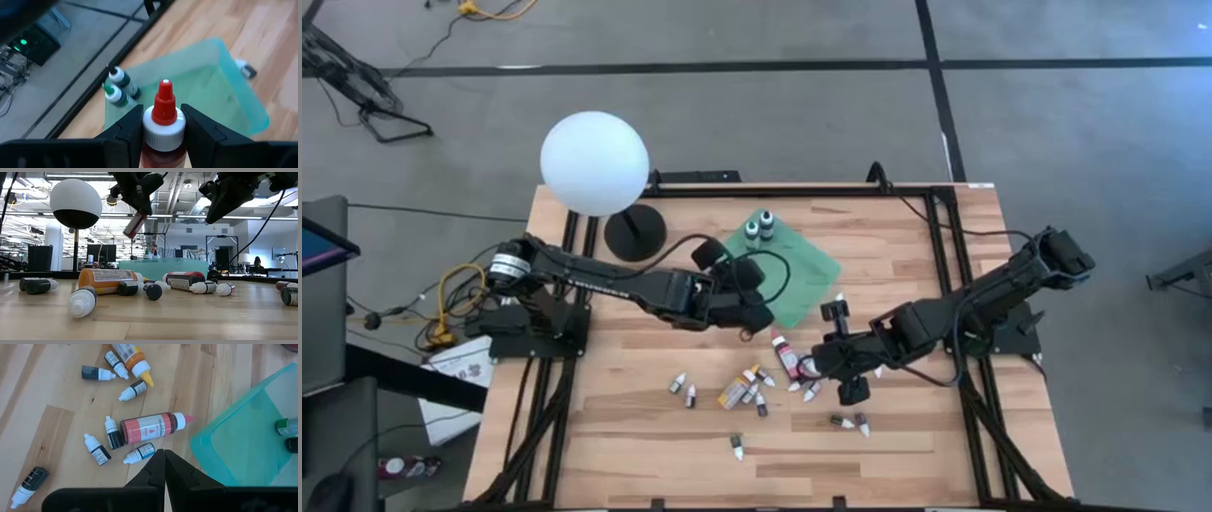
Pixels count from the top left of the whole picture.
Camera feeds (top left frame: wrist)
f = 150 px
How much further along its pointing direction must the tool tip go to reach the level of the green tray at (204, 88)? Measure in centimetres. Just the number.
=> 20.1
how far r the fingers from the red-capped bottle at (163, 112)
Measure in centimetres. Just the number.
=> 2.7
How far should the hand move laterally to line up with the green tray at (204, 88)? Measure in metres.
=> right: 0.105
